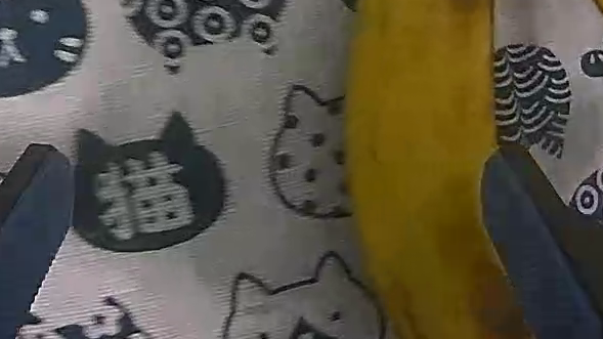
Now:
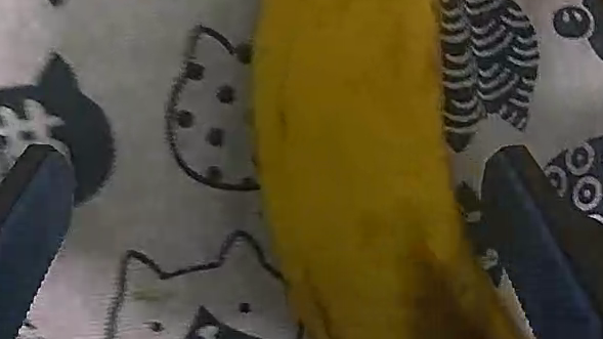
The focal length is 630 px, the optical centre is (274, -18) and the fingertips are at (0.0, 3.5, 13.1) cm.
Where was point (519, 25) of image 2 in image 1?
[553, 69]
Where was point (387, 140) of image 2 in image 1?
[451, 170]
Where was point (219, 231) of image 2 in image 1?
[314, 253]
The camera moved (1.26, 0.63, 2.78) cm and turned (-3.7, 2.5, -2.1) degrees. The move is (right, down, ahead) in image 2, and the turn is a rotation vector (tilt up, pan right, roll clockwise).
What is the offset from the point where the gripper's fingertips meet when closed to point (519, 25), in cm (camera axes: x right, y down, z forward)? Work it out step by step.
In image 1: (553, 69)
Lens distortion: too large to triangulate
Depth by eye: about 14.4 cm
Right of the camera: about 5.9 cm
Down from the camera: about 1.0 cm
Offset = (right, down, depth) - fingertips = (5.9, 1.0, 14.4) - (0.0, 3.5, 13.1) = (5.9, -2.5, 1.3) cm
Is that point where the fingertips would close? no
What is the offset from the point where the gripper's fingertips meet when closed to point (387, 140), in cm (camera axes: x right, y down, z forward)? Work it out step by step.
In image 1: (451, 170)
Lens distortion: too large to triangulate
Depth by eye: about 10.2 cm
Right of the camera = (x - centre x) * depth / focal length = (387 - 274) * 10.2 / 630 = 1.8 cm
Down from the camera = (y - centre y) * depth / focal length = (140 - (-18)) * 10.2 / 630 = 2.6 cm
Offset = (right, down, depth) - fingertips = (1.8, 2.6, 10.2) - (0.0, 3.5, 13.1) = (1.8, -0.9, -2.9) cm
Is that point where the fingertips would close? maybe
